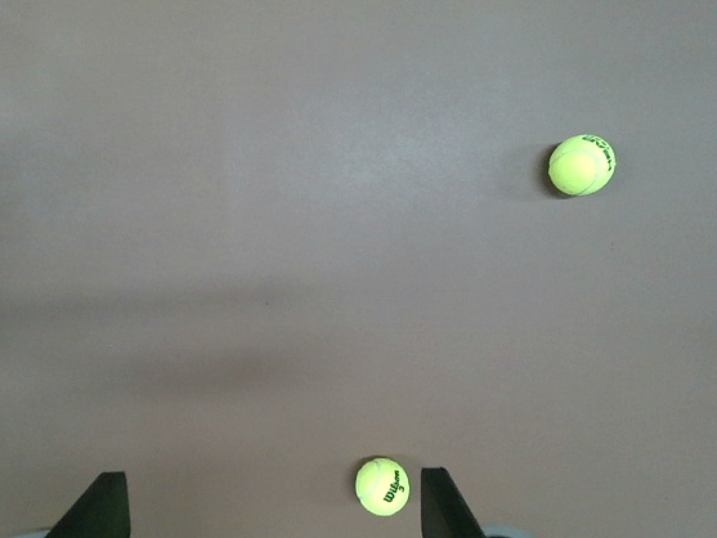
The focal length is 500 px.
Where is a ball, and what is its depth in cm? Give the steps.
Position in the image: (581, 164)
Edge pixels: (561, 144), (603, 186)
Size in the image = √((603 - 561)² + (186 - 144)²) = 59 px
Physical size ≈ 6.6 cm
Distance from the camera = focal length · physical size / size in the image = 500 · 6.6 / 59 = 55.9 cm
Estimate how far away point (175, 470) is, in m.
0.677
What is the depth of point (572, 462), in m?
0.663
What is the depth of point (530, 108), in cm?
58.7
